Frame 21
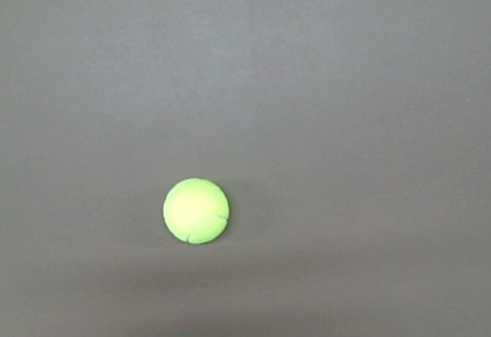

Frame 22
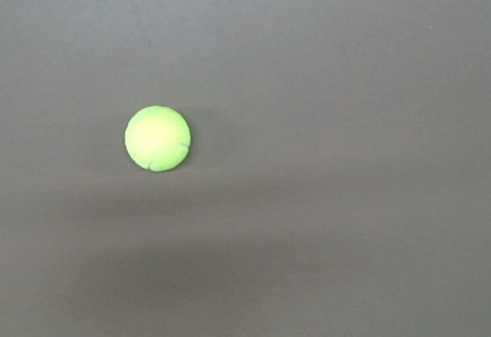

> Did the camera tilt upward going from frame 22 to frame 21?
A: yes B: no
A
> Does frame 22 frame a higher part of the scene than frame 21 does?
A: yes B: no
B
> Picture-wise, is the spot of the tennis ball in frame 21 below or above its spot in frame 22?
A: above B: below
B
